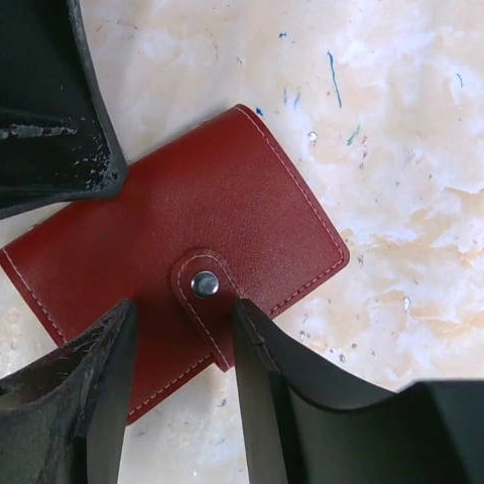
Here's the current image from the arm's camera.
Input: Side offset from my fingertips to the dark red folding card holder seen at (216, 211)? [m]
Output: Best guess: 0.01m to the right.
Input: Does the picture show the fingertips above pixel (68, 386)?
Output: Yes.
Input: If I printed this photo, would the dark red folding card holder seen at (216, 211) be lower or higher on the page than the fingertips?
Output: In the photo, the dark red folding card holder seen at (216, 211) appears higher than the fingertips.
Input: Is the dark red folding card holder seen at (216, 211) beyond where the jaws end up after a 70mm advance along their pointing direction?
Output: No.
